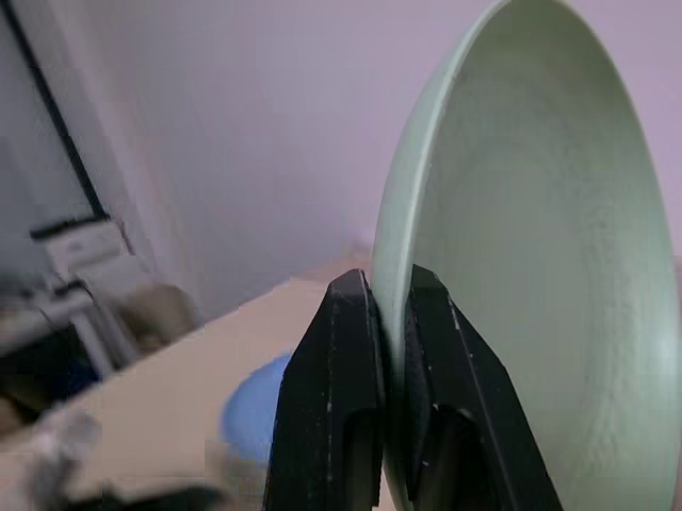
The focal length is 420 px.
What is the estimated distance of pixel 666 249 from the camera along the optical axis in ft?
0.594

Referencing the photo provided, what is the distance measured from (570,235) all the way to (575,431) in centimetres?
8.0

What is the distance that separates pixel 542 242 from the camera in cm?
16.2

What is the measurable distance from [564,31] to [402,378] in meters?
0.120

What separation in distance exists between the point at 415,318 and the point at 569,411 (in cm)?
14.1

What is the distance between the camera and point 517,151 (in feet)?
0.465

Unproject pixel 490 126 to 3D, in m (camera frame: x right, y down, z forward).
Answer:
(0.047, -0.039, 0.128)

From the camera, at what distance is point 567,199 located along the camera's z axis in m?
0.170

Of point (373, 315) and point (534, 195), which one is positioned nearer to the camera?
point (373, 315)

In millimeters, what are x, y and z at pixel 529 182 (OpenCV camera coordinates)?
(70, -26, 151)

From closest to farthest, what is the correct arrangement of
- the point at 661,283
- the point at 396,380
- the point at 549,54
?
the point at 396,380 → the point at 549,54 → the point at 661,283

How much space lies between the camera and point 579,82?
146mm

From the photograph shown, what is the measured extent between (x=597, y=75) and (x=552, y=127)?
22 mm

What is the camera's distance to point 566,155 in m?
0.163

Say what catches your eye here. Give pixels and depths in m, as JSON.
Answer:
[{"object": "green plate", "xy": [533, 267], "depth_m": 0.158}]

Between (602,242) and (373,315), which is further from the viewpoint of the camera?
(602,242)

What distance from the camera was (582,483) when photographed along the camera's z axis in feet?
0.511

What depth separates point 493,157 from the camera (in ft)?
0.437
